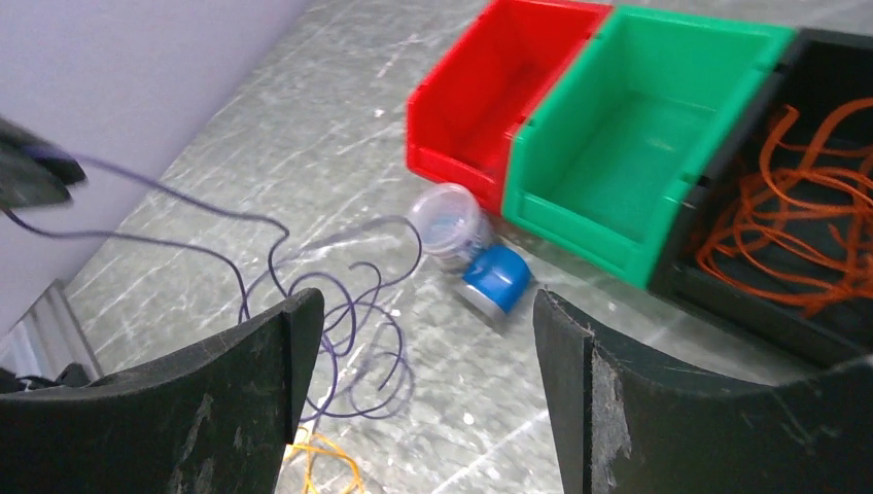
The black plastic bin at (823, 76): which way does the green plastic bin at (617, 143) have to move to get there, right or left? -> Right.
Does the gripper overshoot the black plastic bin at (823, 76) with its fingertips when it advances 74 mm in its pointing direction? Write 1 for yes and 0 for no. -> 0
